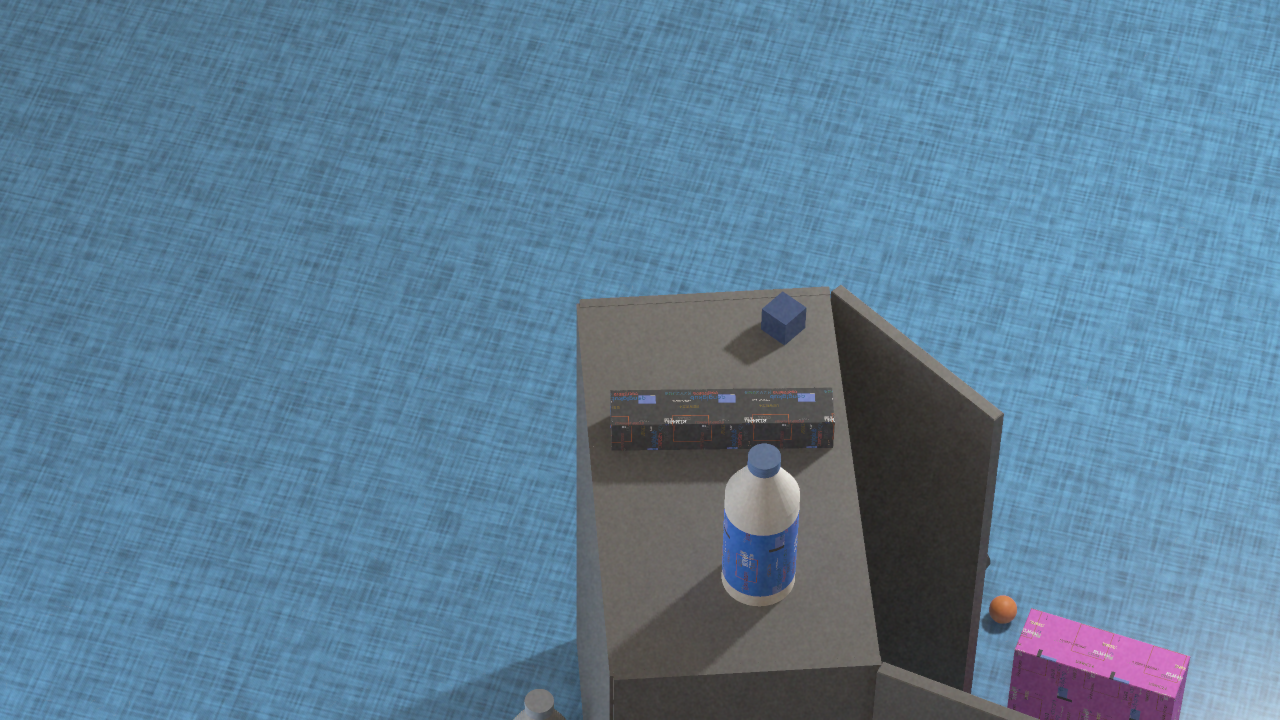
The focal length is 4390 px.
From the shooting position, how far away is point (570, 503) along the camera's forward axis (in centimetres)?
488.4

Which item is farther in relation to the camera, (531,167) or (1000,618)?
(531,167)

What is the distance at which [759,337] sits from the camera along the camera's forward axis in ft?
14.123

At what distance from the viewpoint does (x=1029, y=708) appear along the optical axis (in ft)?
14.907

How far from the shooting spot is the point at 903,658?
464.6 cm

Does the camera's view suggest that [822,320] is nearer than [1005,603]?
Yes

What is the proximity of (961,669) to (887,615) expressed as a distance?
0.108m

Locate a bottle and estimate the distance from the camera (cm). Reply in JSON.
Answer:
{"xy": [760, 530], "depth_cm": 400.6}

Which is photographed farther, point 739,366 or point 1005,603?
point 1005,603

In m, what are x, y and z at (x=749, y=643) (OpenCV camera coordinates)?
(0.101, 0.263, 4.067)

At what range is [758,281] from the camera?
509.5 centimetres

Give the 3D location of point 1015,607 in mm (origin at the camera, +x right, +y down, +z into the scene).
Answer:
(408, 269, 4769)

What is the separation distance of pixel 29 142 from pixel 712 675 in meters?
1.523

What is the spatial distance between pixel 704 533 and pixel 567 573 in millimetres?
691

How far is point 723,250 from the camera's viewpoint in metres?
5.126

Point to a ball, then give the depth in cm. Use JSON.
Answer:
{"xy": [1003, 609], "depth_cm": 476.1}

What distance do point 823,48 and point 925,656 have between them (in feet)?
3.304

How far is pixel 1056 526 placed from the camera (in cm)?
487.0

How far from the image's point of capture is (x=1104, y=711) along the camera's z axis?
4.500 m
